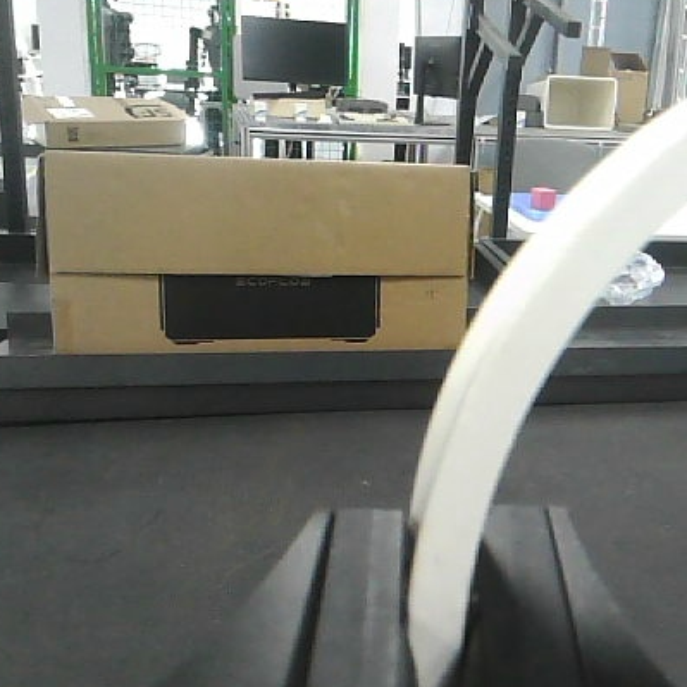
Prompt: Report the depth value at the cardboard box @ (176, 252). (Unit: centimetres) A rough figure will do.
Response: 90 cm

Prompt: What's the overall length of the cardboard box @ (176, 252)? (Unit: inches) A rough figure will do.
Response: 17 in

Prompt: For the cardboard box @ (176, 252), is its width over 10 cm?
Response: yes

